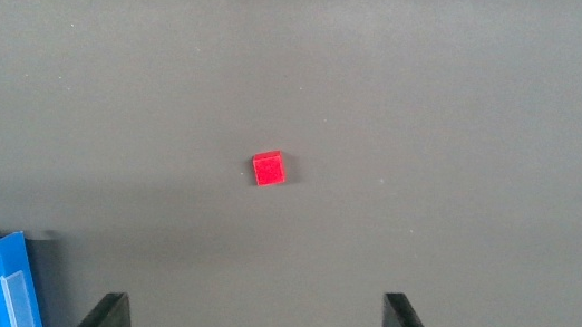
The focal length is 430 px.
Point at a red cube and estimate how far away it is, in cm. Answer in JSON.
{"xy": [269, 169], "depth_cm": 56.1}
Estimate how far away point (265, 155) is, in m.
0.573
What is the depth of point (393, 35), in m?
0.548
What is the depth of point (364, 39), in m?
0.550
